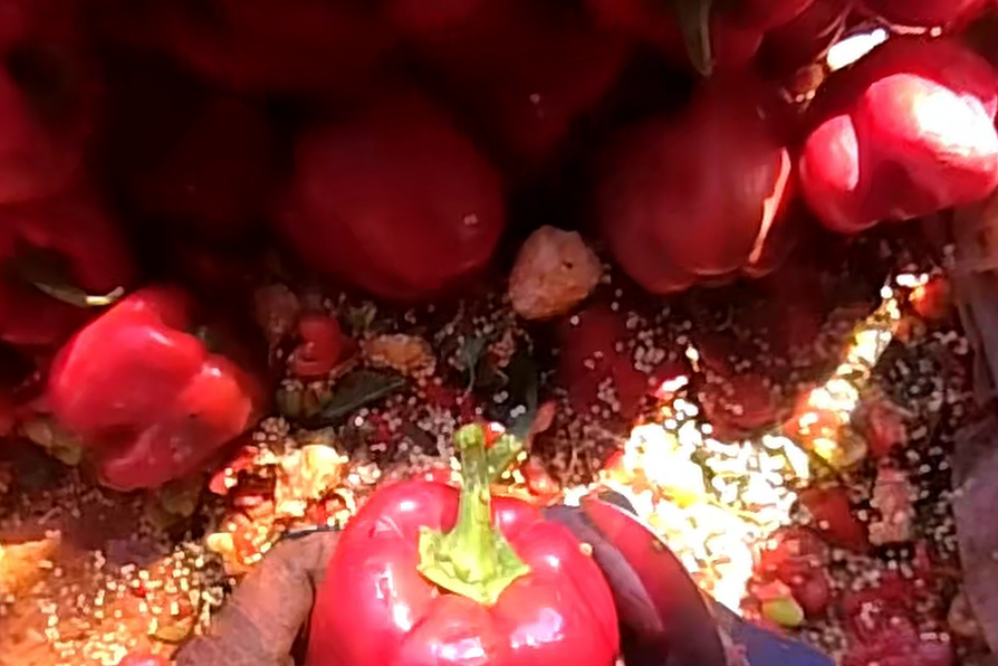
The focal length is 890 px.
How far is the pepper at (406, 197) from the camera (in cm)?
41.3
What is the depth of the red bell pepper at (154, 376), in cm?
43.7
